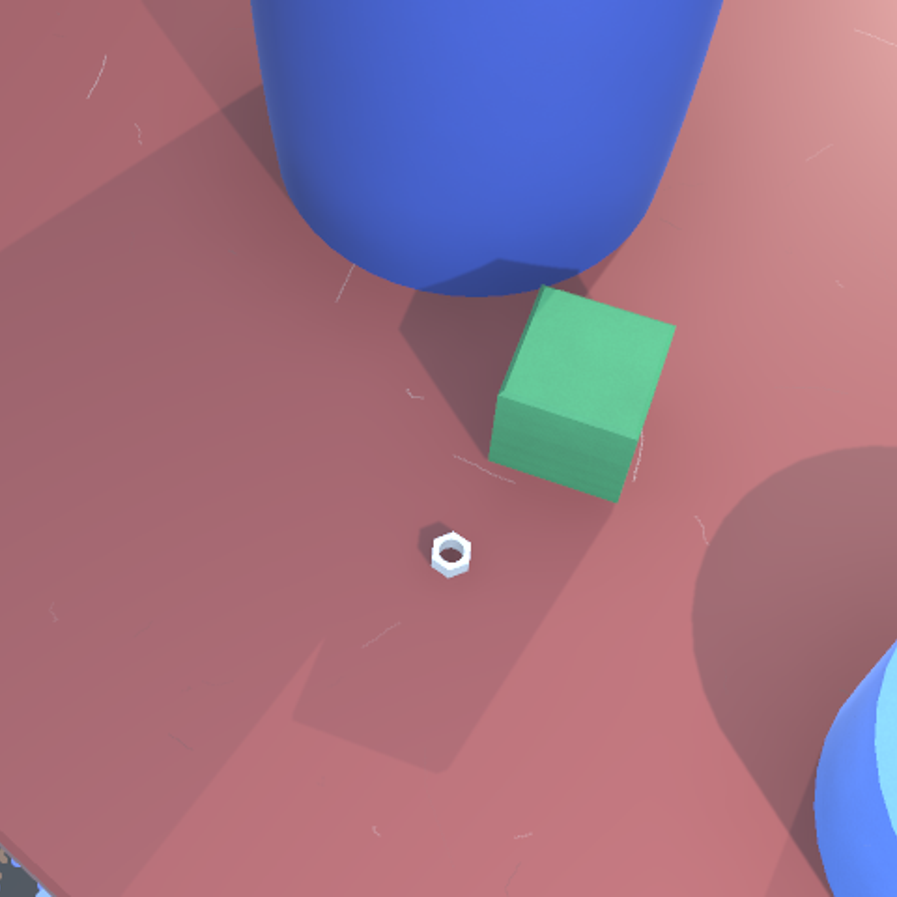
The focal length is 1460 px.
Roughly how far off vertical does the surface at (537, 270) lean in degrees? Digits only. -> 5
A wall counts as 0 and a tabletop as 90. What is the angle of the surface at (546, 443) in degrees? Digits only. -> 0
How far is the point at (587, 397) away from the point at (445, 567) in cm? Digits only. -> 6
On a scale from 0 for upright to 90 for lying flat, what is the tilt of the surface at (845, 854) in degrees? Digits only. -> 0
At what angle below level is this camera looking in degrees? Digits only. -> 61
